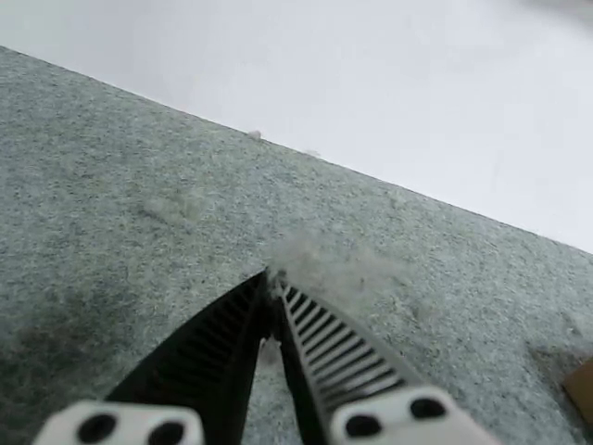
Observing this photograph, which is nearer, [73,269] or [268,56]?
[73,269]

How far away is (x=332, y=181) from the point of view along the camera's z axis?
407mm

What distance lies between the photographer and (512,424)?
24.6 cm

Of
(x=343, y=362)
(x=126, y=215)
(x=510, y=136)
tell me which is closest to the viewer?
(x=343, y=362)

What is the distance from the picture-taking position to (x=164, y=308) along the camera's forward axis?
227mm

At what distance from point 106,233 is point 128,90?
21.1cm

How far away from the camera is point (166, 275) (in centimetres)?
24.5

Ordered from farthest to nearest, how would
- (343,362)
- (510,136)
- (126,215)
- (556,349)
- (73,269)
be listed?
1. (510,136)
2. (556,349)
3. (126,215)
4. (73,269)
5. (343,362)

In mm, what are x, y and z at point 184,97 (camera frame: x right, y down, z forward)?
(-109, -124, 411)

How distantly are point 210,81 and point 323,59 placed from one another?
109mm

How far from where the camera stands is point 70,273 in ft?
0.74

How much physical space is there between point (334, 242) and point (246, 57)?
0.633 ft

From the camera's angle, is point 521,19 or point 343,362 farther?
point 521,19

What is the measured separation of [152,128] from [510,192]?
14.51 inches

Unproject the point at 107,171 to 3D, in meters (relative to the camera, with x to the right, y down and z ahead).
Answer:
(-0.136, -0.038, 0.304)

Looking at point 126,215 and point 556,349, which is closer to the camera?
point 126,215

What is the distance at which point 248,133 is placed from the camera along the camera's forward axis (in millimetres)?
425

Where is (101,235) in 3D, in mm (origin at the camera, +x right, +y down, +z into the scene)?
(-118, 7, 253)

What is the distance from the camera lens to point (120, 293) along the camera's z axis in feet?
0.74

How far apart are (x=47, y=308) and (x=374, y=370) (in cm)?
18.1

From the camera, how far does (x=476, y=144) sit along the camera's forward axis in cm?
41.7

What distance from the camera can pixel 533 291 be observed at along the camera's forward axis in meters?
0.37

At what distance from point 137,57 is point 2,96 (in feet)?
0.39
